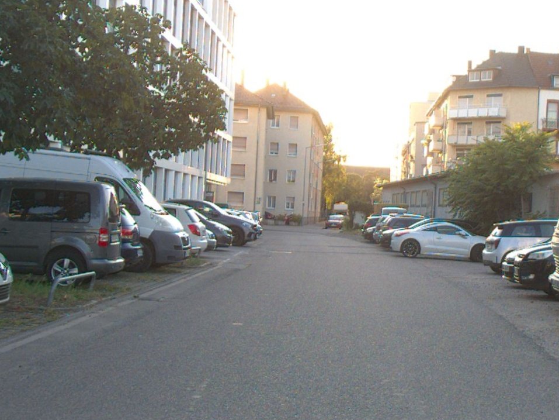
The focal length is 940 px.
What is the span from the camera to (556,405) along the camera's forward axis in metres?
7.81

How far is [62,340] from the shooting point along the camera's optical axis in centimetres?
1105

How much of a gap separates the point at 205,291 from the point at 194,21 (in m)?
46.5

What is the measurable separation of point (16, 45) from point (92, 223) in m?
3.91

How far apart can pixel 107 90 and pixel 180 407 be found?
8122 mm

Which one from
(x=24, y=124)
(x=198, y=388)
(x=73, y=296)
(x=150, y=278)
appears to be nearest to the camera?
(x=198, y=388)

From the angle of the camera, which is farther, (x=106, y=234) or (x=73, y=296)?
(x=106, y=234)

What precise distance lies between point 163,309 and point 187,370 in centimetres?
538

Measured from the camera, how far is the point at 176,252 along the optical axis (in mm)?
21475

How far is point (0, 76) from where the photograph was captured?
14837mm

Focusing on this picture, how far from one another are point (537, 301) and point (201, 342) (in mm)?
8600

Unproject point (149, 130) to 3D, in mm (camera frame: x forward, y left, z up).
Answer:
(22986, 3108, 1823)

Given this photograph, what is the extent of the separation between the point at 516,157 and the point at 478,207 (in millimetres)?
5774

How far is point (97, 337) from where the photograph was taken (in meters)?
11.5

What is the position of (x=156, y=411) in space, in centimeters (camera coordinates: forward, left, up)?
(739, 94, -147)

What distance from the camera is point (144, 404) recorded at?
7694 millimetres

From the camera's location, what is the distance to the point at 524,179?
3378 centimetres

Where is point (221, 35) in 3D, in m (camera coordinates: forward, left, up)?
(72.72, 4.40, 12.71)

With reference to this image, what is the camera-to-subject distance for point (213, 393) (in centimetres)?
811

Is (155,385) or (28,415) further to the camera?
(155,385)

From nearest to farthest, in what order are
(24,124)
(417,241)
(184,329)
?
(184,329) → (24,124) → (417,241)

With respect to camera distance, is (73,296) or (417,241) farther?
(417,241)

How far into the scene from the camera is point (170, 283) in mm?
19182
